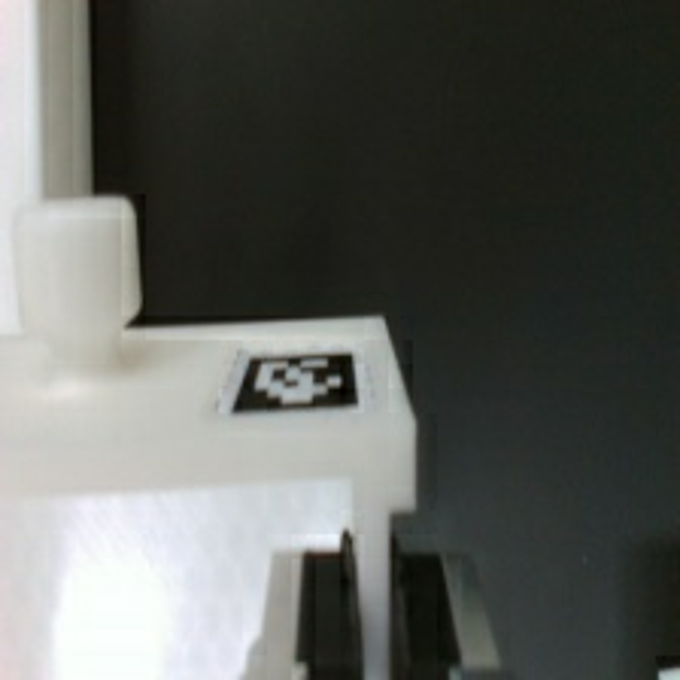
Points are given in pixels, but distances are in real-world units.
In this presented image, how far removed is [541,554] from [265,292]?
0.376 ft

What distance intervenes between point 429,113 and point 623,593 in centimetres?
12.4

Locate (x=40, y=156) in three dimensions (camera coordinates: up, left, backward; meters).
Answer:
(0.029, 0.086, -0.137)

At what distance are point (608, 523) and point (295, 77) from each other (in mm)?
145

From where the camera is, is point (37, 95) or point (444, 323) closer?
point (37, 95)

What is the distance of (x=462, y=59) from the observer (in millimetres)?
164

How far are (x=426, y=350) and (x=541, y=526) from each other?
57mm

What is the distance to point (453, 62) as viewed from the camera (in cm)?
16.4

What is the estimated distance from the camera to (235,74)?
162 mm

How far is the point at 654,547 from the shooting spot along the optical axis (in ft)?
0.586

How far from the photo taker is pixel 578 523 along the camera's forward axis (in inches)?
6.97

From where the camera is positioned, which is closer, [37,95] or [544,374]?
[37,95]

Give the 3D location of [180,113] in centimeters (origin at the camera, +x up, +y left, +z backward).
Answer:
(4.2, 5.5, -16.2)

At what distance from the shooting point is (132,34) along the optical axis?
160 millimetres

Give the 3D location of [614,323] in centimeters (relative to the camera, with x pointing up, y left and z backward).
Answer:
(0.2, -9.6, -17.2)

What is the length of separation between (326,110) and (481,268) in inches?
2.46

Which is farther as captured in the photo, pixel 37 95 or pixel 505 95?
pixel 505 95

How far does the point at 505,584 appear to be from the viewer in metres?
0.178

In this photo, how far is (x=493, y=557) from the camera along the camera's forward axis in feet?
0.582

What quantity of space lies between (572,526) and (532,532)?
1.5cm

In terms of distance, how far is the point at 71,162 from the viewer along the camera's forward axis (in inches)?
5.72
